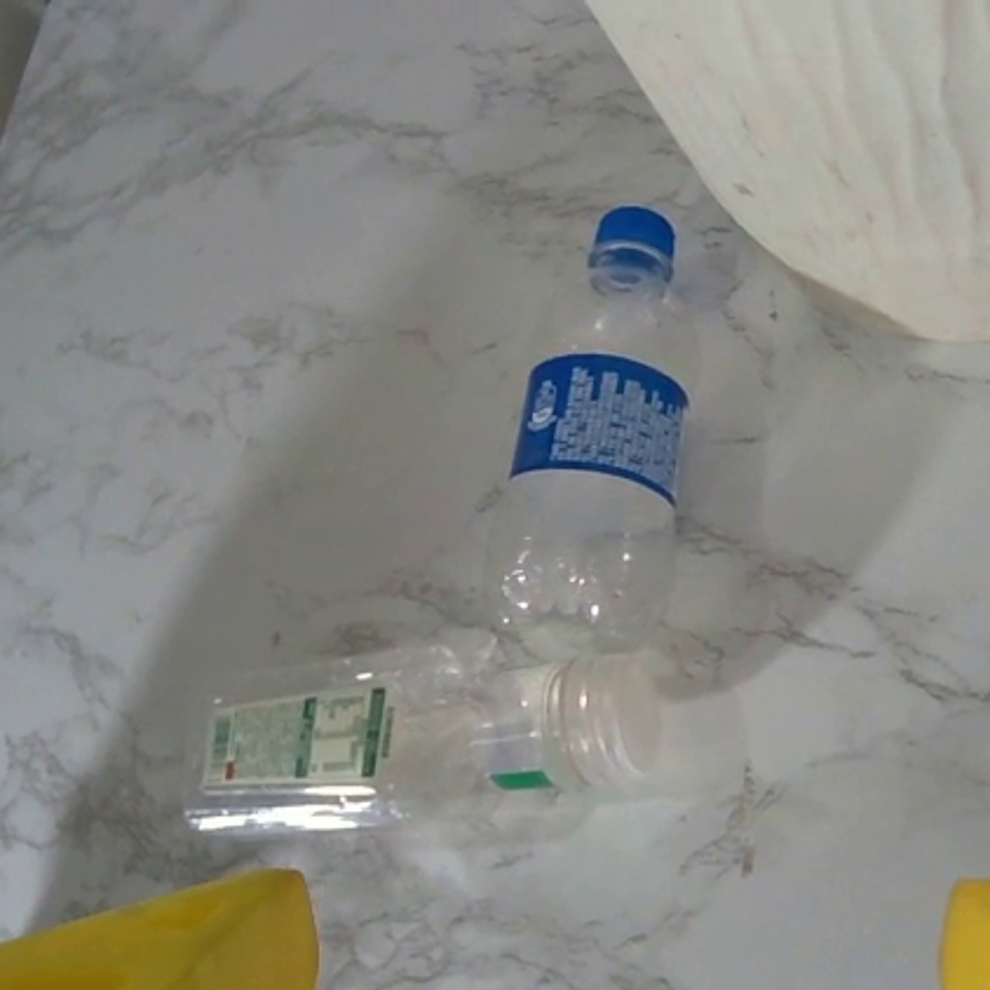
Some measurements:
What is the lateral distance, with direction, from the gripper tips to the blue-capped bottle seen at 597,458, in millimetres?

Left: 11 mm

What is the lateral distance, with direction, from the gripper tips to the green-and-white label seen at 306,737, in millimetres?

Left: 106 mm

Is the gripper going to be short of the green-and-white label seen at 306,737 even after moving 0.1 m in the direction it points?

Yes

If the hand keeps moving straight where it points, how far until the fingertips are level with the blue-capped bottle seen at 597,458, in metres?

0.212 m

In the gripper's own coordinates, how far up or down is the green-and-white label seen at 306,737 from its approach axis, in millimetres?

Down: 103 mm

